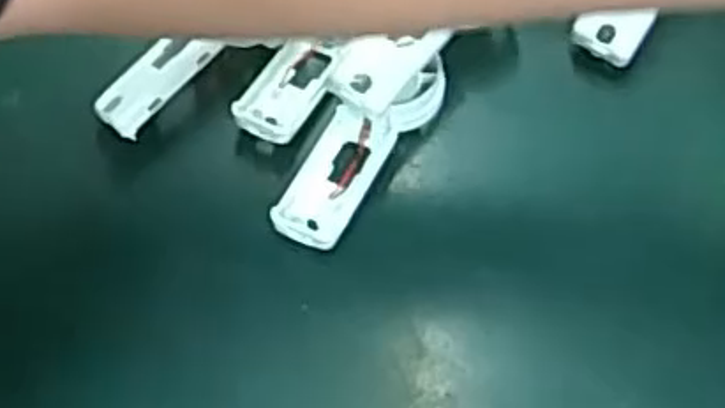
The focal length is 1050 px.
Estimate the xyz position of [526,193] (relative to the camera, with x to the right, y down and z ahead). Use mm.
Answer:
(67, -4, 431)

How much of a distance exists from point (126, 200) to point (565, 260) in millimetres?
179

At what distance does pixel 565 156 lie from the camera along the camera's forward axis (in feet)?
1.400

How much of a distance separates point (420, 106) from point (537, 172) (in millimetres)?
66

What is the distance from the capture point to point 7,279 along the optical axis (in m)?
0.396

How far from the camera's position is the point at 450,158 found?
1.402ft

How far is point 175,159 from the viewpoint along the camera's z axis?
16.04 inches

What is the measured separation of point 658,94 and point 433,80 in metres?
0.093

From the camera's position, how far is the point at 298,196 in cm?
37.0

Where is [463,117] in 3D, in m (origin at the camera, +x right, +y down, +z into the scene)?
(0.041, -0.035, 0.423)

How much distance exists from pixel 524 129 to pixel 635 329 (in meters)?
0.093

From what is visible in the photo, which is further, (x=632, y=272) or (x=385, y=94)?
(x=632, y=272)

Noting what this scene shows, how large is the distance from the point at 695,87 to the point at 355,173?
0.461 feet

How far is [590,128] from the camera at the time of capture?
1.387ft

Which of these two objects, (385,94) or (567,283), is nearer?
(385,94)

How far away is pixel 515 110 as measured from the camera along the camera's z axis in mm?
423

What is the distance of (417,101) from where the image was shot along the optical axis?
1.282ft

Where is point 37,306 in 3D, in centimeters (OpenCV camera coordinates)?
(-12.4, 3.9, 39.7)

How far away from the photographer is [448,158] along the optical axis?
1.403ft

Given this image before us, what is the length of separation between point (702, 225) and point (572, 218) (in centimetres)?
5.1
